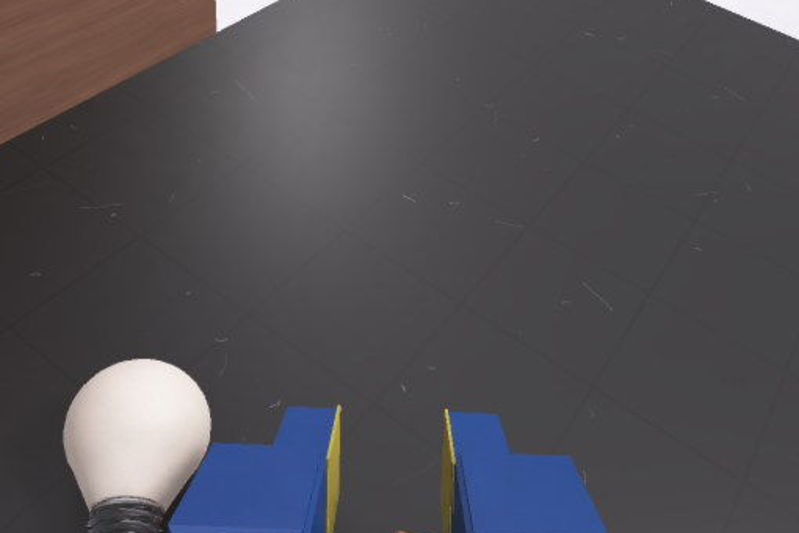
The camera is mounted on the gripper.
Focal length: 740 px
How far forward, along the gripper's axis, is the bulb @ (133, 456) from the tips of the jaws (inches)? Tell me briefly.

0.2 in.

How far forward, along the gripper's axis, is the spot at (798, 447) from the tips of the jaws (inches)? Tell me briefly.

2.6 in.

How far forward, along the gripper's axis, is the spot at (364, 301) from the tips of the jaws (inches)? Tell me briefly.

3.5 in.

